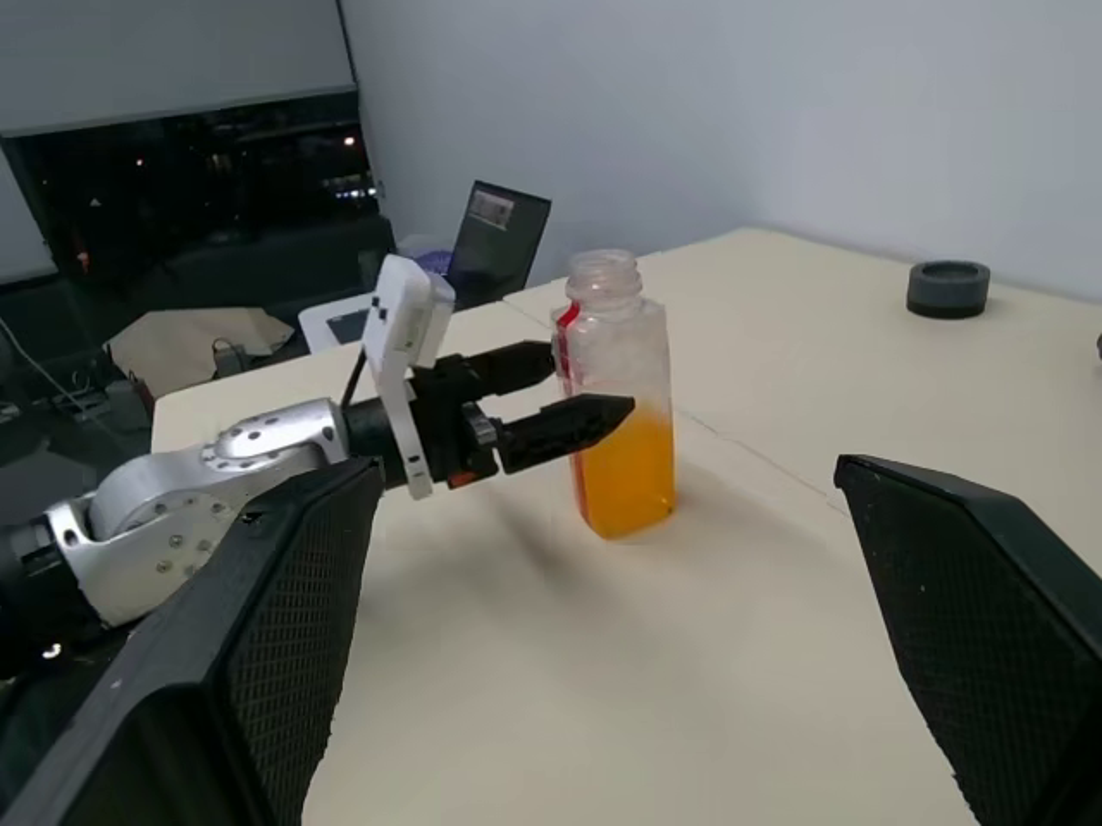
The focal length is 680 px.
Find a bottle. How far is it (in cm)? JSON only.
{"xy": [610, 334], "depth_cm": 35.1}
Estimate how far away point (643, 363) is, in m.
0.361
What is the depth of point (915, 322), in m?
0.576
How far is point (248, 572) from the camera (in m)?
0.066
